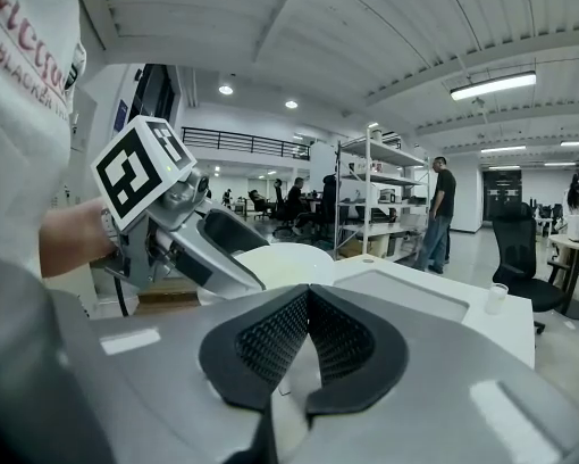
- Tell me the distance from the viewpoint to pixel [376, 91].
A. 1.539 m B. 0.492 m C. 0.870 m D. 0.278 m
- A.
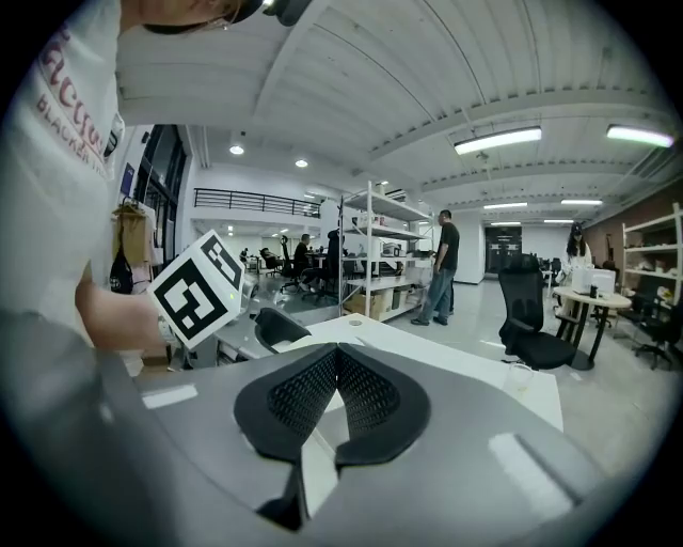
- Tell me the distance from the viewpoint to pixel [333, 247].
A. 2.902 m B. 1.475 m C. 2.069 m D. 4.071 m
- C.
